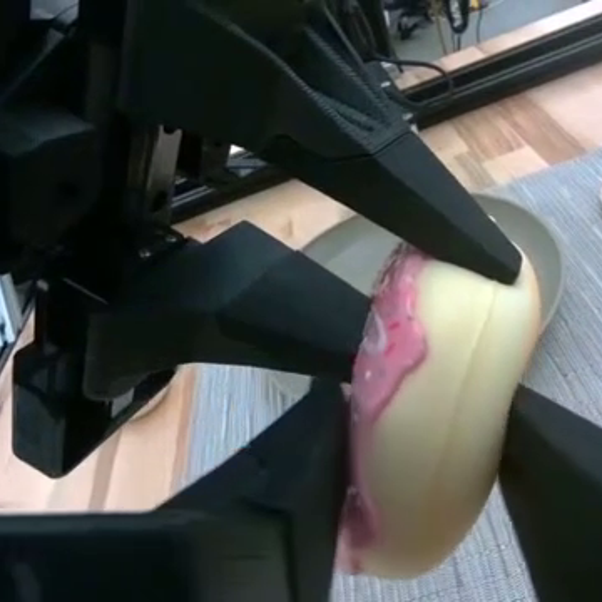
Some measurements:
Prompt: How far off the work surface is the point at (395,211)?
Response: Its height is 18.5 centimetres.

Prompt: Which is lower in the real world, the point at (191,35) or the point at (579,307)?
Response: It's the point at (579,307).

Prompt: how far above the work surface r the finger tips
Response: I'd estimate 15.1 centimetres.

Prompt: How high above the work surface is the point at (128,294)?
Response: Its height is 17.8 centimetres.

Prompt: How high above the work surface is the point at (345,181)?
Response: It's 19.2 centimetres up.

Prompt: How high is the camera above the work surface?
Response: The camera is at 23.6 centimetres.

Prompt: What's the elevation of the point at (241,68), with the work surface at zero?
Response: It's 21.5 centimetres up.

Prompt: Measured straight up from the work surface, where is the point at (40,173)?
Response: Its height is 21.0 centimetres.

